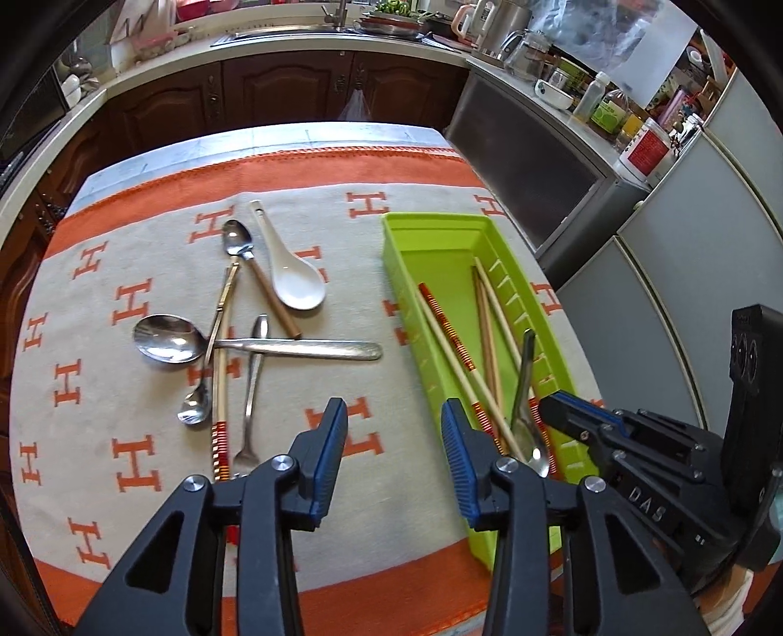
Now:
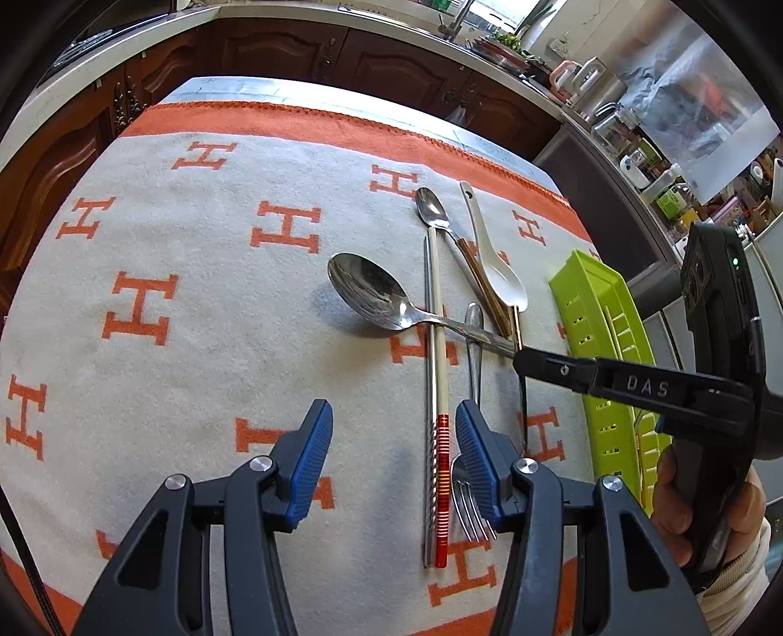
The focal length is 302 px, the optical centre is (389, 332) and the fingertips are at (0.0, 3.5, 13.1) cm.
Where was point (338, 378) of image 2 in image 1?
[156, 404]
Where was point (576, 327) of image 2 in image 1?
[402, 300]
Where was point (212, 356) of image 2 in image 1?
[99, 404]
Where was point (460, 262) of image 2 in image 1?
[258, 278]
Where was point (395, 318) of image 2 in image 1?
[183, 354]
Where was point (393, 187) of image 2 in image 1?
[209, 230]
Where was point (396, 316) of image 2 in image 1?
[181, 352]
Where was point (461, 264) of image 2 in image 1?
[257, 280]
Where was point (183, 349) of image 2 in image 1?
[87, 403]
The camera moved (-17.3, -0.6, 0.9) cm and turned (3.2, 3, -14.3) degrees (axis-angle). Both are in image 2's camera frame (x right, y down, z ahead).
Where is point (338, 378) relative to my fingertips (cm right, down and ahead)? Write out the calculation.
Same point in image 1: (156, 404)
Lens distortion: too large to triangulate
Depth by eye ≈ 15.6 cm
Right of the camera = (x − centre x) × depth / focal length = (338 − 389) × 15.6 / 302 = -2.6 cm
Down from the camera = (y − centre y) × depth / focal length = (378 − 332) × 15.6 / 302 = 2.4 cm
Offset = (right, down, depth) − fingertips = (-2.6, 2.4, 15.6) − (0.0, 3.5, 13.1) = (-2.6, -1.1, 2.5) cm
Is that point where the fingertips would close? no
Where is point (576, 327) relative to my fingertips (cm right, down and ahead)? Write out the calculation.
Same point in image 1: (402, 300)
Lens distortion: too large to triangulate
Depth by eye ≈ 24.2 cm
Right of the camera ≈ 17.4 cm
Down from the camera ≈ -0.4 cm
Offset = (right, down, depth) − fingertips = (17.4, -0.4, 24.2) − (0.0, 3.5, 13.1) = (17.4, -3.9, 11.1) cm
Is that point where the fingertips would close? no
